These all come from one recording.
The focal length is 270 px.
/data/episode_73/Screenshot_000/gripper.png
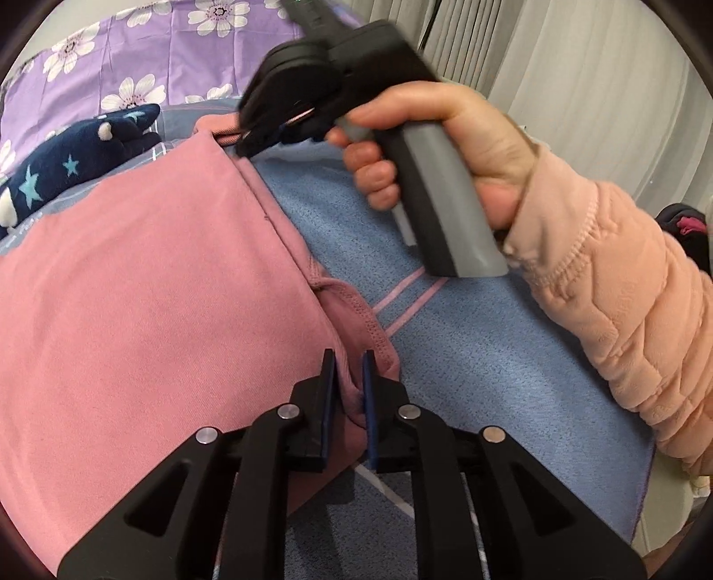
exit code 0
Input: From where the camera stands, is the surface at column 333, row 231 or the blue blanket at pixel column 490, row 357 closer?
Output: the blue blanket at pixel column 490, row 357
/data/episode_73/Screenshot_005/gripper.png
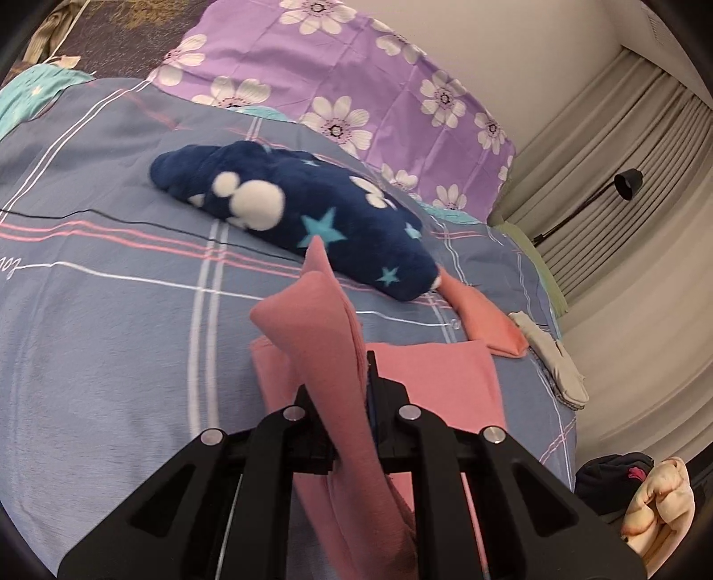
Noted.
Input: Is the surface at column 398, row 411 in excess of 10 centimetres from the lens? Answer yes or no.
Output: no
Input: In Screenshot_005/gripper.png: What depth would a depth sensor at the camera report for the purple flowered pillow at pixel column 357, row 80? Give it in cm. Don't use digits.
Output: seventy centimetres
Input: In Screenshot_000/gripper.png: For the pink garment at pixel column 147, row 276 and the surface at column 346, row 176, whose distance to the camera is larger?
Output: the surface at column 346, row 176
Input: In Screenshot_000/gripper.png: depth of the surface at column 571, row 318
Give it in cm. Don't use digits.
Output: twelve centimetres
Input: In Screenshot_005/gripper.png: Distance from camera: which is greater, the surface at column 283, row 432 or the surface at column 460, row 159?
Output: the surface at column 460, row 159
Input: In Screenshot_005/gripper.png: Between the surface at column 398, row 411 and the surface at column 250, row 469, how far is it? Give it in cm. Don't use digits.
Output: five centimetres
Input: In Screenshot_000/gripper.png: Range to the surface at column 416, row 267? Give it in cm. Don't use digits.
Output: sixteen centimetres
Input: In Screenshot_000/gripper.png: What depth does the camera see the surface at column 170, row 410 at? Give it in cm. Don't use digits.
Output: eight centimetres
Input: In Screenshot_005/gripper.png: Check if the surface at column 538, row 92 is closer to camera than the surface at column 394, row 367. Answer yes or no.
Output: no
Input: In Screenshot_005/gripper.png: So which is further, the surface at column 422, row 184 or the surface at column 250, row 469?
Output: the surface at column 422, row 184
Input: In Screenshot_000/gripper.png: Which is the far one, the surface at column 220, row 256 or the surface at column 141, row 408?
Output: the surface at column 220, row 256
